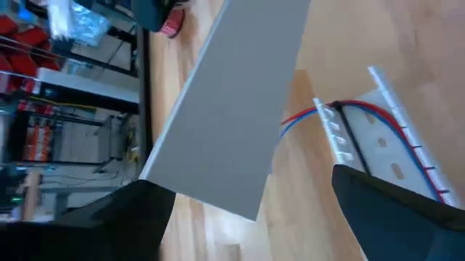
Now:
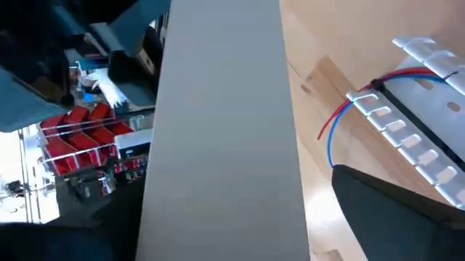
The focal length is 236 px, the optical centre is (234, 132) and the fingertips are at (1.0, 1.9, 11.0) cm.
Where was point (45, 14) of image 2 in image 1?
out of view
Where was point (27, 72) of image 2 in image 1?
out of view
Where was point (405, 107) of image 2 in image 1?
[351, 130]
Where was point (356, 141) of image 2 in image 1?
[298, 149]
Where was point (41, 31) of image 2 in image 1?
out of view
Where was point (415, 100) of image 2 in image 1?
[359, 127]
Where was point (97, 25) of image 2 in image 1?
out of view
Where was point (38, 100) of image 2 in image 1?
out of view
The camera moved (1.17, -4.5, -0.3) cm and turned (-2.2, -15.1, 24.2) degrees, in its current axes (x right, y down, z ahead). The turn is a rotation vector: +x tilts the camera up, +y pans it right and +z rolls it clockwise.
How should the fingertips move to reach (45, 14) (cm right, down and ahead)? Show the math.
Match in image 1: out of view, so can't triangulate
Depth ≈ 11.7 cm
Right of the camera ≈ -9.5 cm
Down from the camera ≈ -6.0 cm
From the fingertips = (right, down, depth) − fingertips = (-9.5, -6.0, 11.7) − (1.0, 1.9, 11.0) = (-10.5, -7.9, 0.7) cm
Between the fingers? no
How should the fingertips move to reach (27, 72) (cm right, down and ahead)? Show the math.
Match in image 1: out of view, so can't triangulate
Depth ≈ 9.9 cm
Right of the camera ≈ -8.8 cm
Down from the camera ≈ -2.6 cm
From the fingertips = (right, down, depth) − fingertips = (-8.8, -2.6, 9.9) − (1.0, 1.9, 11.0) = (-9.8, -4.5, -1.1) cm
Between the fingers? no
